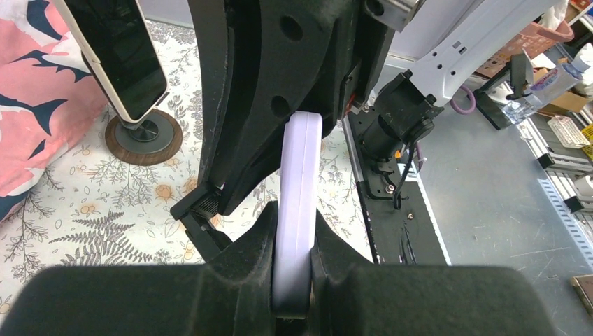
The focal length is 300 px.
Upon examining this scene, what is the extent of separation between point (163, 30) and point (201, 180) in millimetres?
491

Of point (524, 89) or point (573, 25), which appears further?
point (573, 25)

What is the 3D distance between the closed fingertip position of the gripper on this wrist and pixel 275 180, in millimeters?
291

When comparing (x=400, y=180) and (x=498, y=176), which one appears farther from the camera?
(x=498, y=176)

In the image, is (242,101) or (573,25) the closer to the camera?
(242,101)

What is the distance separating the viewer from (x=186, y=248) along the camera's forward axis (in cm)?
34.9

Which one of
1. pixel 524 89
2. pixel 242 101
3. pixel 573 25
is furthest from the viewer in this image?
pixel 573 25

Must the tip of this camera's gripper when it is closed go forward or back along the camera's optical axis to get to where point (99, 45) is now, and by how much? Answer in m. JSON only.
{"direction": "forward", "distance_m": 0.120}

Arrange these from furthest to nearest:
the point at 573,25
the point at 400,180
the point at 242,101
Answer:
the point at 573,25 → the point at 400,180 → the point at 242,101

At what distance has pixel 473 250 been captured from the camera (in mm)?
489

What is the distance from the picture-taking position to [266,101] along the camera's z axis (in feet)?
0.371

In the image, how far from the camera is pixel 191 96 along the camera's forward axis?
470mm

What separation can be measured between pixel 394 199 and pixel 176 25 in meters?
0.492

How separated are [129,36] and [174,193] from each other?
183mm

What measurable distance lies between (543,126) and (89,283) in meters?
3.500

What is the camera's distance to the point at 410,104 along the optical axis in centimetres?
40.8

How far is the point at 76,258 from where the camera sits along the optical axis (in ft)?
1.010

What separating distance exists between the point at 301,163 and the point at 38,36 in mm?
453

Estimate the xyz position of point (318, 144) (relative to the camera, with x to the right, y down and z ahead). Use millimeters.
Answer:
(7, -9, 104)

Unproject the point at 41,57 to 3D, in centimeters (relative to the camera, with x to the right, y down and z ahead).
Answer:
(-29.4, -13.0, 34.1)

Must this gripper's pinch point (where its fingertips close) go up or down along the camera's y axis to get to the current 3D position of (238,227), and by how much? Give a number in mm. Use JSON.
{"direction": "down", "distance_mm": 53}

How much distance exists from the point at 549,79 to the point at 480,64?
0.461 meters

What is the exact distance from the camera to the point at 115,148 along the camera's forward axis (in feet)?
1.240

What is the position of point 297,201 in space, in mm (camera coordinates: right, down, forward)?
(0, 10, 96)

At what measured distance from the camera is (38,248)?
0.989 ft

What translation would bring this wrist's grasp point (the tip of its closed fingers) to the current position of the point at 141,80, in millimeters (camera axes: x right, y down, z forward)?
(-171, -119, 180)

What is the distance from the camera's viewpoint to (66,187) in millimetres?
340
